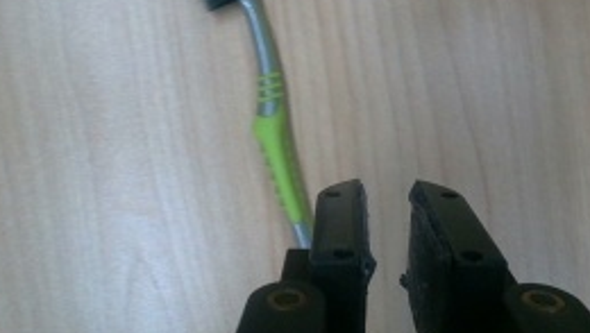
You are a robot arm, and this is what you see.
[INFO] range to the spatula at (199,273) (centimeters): not in view
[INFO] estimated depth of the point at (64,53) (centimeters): 17.6
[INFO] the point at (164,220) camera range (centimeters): 17.5
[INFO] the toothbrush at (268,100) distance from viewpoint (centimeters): 16.6
